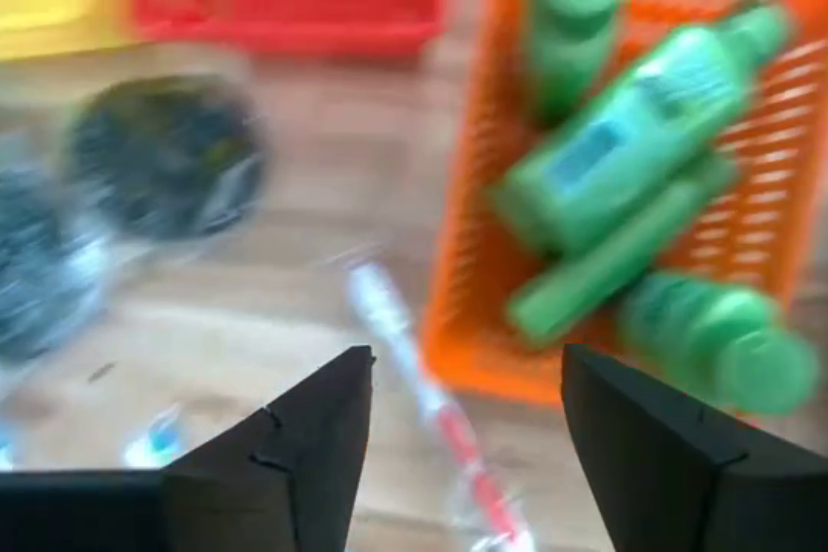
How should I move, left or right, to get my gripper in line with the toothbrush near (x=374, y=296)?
Left

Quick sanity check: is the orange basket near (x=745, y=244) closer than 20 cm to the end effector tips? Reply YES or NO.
YES

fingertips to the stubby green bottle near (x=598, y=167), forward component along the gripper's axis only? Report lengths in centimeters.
7.1 cm

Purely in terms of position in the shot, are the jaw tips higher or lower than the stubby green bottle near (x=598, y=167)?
Lower

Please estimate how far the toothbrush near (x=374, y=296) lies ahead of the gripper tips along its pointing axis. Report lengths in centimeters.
10.0 cm

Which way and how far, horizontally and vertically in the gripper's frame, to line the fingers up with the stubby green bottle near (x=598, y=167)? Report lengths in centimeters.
Right 4.6 cm / up 3.2 cm

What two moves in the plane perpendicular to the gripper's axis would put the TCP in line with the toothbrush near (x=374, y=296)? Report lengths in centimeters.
Left 3.3 cm / down 2.6 cm

